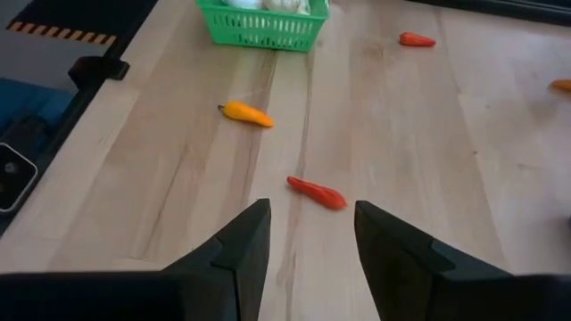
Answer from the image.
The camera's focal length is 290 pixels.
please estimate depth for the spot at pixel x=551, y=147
334 mm.

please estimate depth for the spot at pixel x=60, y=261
218 mm.

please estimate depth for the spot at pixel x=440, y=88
370 mm.

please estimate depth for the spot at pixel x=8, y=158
218 mm.

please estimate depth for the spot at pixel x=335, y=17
432 mm.

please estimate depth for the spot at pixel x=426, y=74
383 mm.

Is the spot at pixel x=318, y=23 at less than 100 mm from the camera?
No.

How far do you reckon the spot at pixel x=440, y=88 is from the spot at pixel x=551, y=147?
141 mm.

